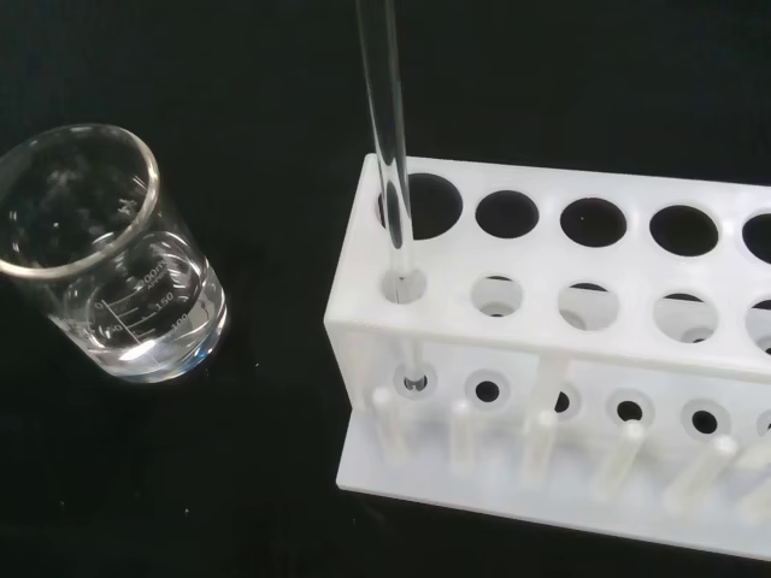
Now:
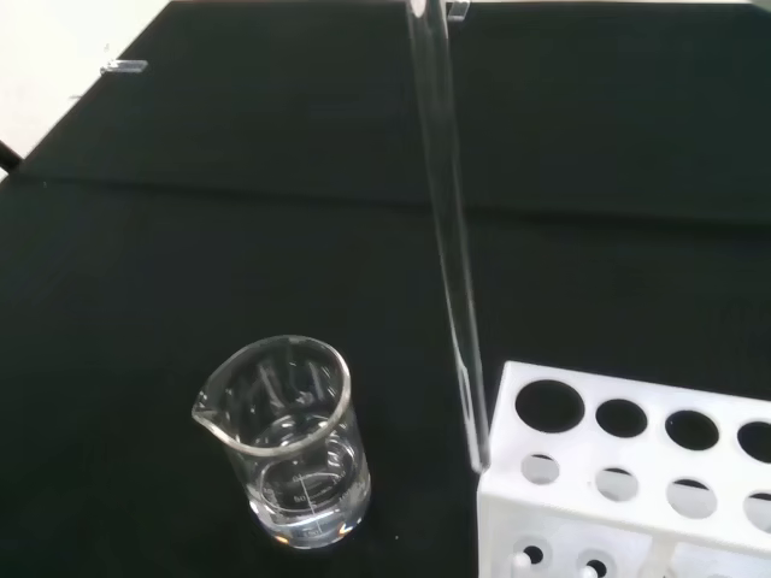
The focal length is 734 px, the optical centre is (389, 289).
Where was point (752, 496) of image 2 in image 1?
[667, 297]
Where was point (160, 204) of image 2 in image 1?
out of view
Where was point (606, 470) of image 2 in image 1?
[489, 278]
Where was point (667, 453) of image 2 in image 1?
[561, 253]
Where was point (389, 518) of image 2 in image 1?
[249, 345]
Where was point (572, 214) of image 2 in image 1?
out of view
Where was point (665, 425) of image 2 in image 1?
[561, 219]
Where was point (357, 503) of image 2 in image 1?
[206, 331]
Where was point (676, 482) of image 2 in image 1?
[573, 286]
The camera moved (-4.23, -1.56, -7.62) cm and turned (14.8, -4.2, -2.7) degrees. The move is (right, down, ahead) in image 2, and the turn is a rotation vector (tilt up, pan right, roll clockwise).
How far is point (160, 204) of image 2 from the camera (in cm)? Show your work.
Match in image 1: out of view, so can't triangulate
Depth by eye ≈ 60.9 cm
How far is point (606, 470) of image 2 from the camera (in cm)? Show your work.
Match in image 1: (489, 278)
Lens distortion: small
Corrected for the turn = (489, 278) rotated by (-14.8, 4.2, 2.7) degrees = (545, 479)
Parallax in x = 545 - 606 = -61 px
Pixels from centre = 545 - 389 = 156 px
Depth = (focal length * move right - pixels from centre * move ahead) / parallax = (734 * (-4.23) - 156 * (-7.62)) / (-61) = (-3104.82 - (-1188.72)) / (-61) = -1916.1 / (-61) = 31.4 cm
